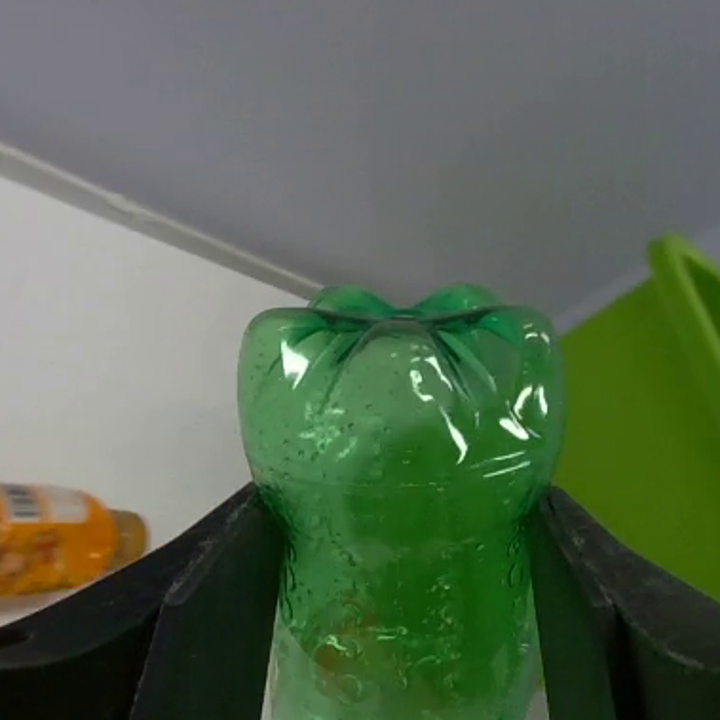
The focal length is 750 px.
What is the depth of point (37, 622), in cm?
8.0
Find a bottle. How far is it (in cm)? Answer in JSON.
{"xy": [18, 538], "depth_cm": 39.9}
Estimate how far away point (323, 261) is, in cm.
82.3
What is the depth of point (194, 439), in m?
0.606
